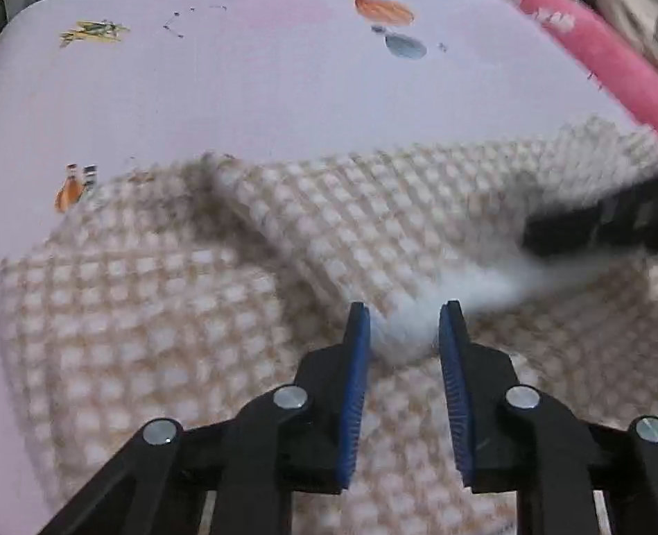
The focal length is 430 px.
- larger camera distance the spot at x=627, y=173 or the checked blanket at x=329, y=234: The spot at x=627, y=173.
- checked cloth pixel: x=135, y=304
